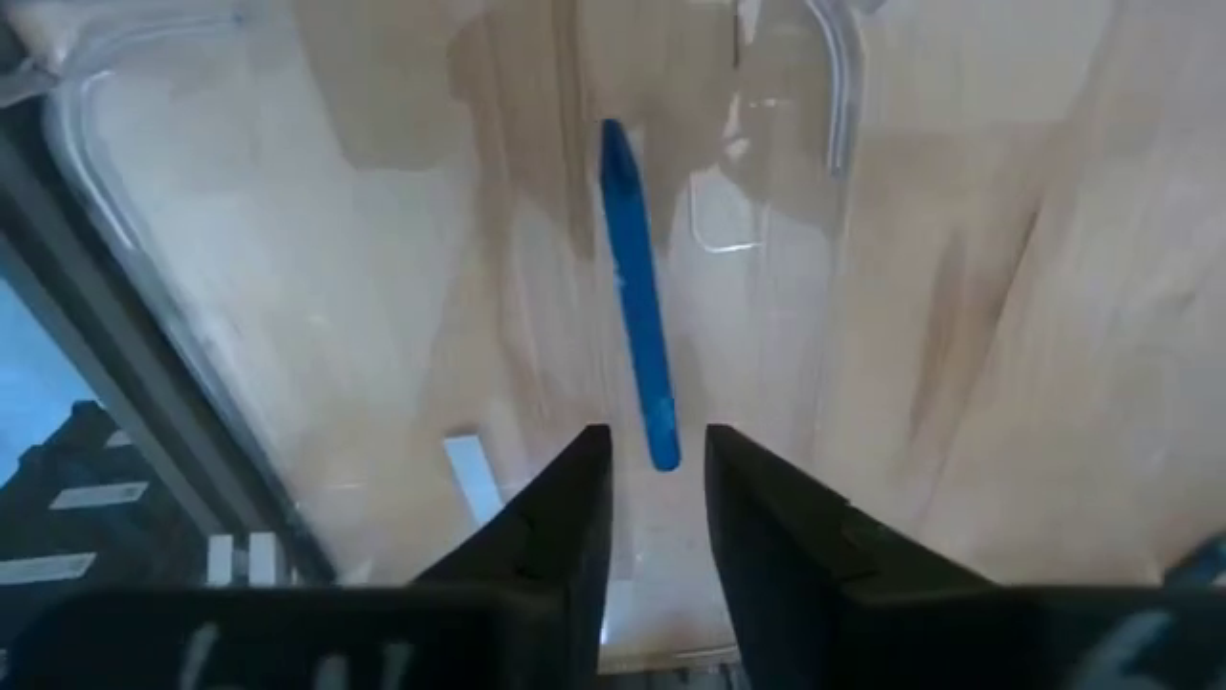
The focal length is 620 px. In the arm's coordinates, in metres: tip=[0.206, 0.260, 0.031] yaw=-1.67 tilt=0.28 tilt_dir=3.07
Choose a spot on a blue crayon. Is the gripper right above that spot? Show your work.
Blue crayon: at (633, 288)
Going straight down, the gripper lands at: (657, 330)
Offset right in the image ≈ -0.006 m
Offset up in the image ≈ 0.010 m
Image right, in the arm's axes = (cos(yaw), sin(yaw)) = (cos(-1.67), sin(-1.67)) = (-0.099, -0.995)
Image up, in the arm's axes = (-sin(yaw), cos(yaw)) = (0.995, -0.099)
Move = offset right × image right + offset up × image up = -0.006 × (-0.099, -0.995) + 0.010 × (0.995, -0.099) = (0.011, 0.005) m
Target = tip + move = (0.206, 0.260) + (0.011, 0.005) = (0.217, 0.265) m
Length of the move = √(0.011² + 0.005²) = 0.012 m
Lined up (within 0.02 m)? 0.012 < 0.02, so yes
